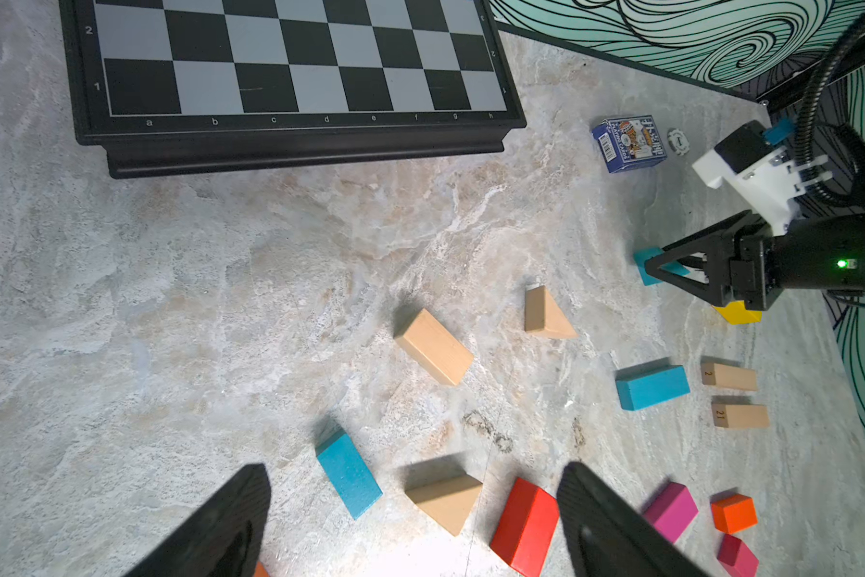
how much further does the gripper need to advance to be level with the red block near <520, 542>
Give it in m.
roughly 0.081 m
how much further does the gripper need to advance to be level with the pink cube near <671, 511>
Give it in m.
roughly 0.131 m
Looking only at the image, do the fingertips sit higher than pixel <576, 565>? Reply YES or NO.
YES
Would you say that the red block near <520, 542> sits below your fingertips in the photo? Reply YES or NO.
YES
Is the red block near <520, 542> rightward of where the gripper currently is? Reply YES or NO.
YES
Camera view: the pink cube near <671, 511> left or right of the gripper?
right
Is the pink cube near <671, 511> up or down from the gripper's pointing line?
down
